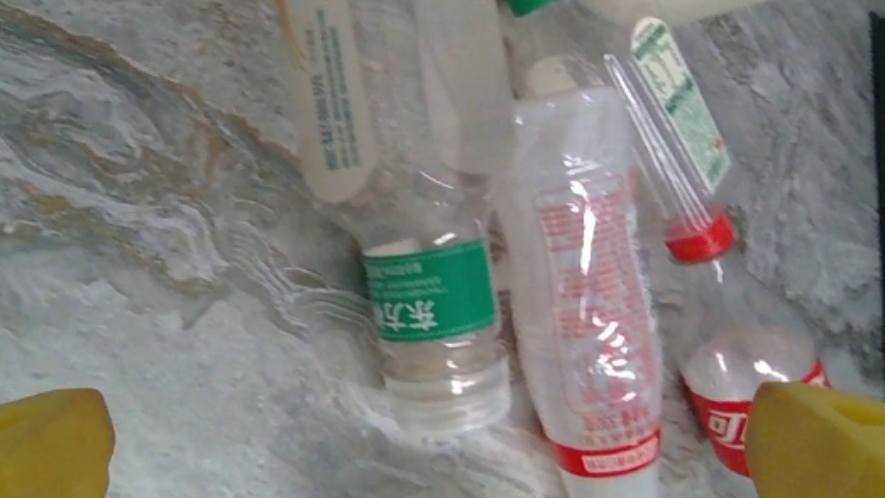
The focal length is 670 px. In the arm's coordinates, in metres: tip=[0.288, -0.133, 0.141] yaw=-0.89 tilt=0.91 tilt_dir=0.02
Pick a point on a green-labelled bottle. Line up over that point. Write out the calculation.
Green-labelled bottle: at (434, 312)
Spot straight below the gripper: (156, 373)
Gap right in the picture ≈ 0.066 m
Gap up in the picture ≈ 0.018 m
Picture right, in the arm's axes = (cos(yaw), sin(yaw)) = (cos(-0.89), sin(-0.89)) = (0.629, -0.777)
Picture up, in the arm's axes = (-sin(yaw), cos(yaw)) = (0.777, 0.629)
Move = gap right * picture right + gap up * picture up = 0.066 * (0.629, -0.777) + 0.018 * (0.777, 0.629) = (0.056, -0.040) m
Goal = tip + move = (0.288, -0.133) + (0.056, -0.040) = (0.344, -0.173) m
Distance to move = sqrt(0.056^2 + (-0.040)^2) = 0.069 m
Lined up already (within 0.02 m)? 0.069 >= 0.02, so no
